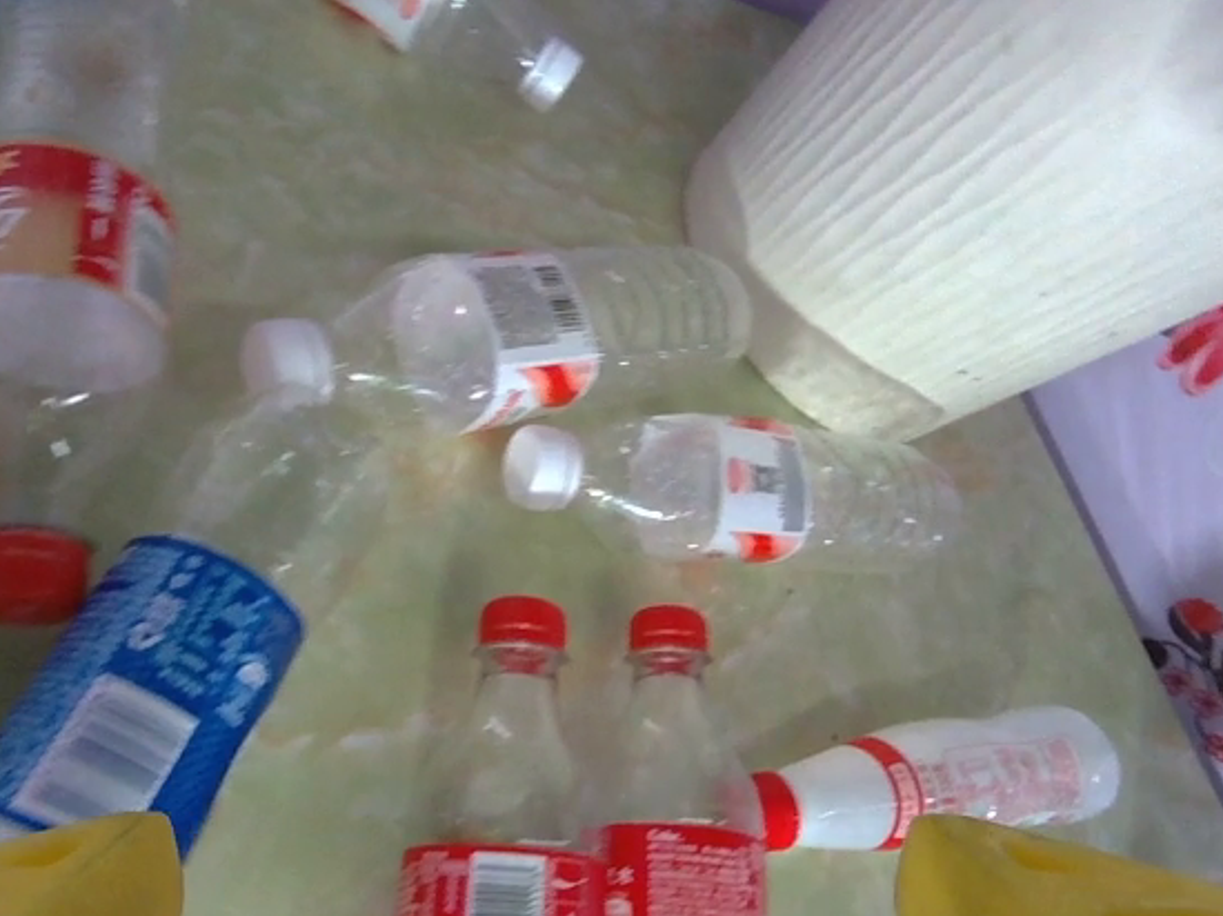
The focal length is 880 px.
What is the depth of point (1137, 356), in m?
0.631
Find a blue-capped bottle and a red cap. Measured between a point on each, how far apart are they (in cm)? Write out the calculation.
Blue-capped bottle: at (150, 697), depth ≈ 20.1 cm
Red cap: at (21, 574), depth ≈ 21.6 cm
Offset across the image ≈ 4.7 cm
Depth offset = 21.6 − 20.1 = 1.5 cm
Straight-line distance = √(offset across the image² + depth offset²) = √(4.7² + 1.5²) = 4.9 cm
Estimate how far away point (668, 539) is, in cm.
34.8
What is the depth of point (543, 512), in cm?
36.4
